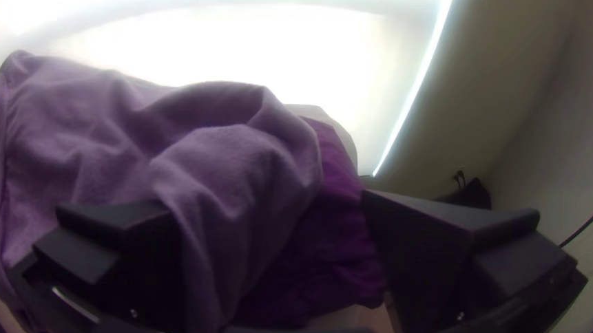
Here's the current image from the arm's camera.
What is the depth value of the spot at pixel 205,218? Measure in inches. 3.1 inches
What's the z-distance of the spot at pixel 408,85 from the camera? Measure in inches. 20.7 inches
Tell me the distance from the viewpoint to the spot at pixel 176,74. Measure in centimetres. 40.3 centimetres
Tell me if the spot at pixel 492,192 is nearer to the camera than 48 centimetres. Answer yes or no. no
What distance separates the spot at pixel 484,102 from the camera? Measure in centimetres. 60.2 centimetres
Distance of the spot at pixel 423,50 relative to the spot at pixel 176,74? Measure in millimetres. 553 millimetres
